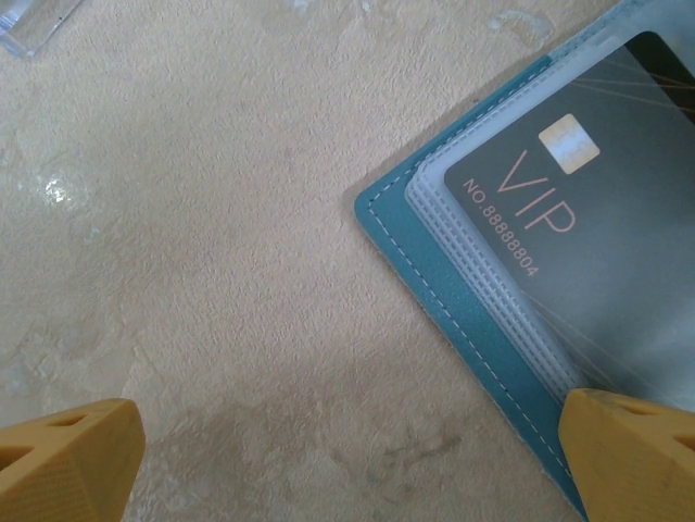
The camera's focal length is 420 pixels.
Query: depth from camera for the spot at pixel column 68, row 332
(Unit: millimeters)
Result: 114 mm
Query: depth from camera for the dark grey VIP card at pixel column 586, row 218
(Unit: millimeters)
Result: 94 mm
Query: depth from camera for the spot at pixel column 395, row 501
(Unit: millimeters)
Result: 101 mm
Query: depth from camera for the spot at pixel column 394, row 396
(Unit: millimeters)
Result: 103 mm
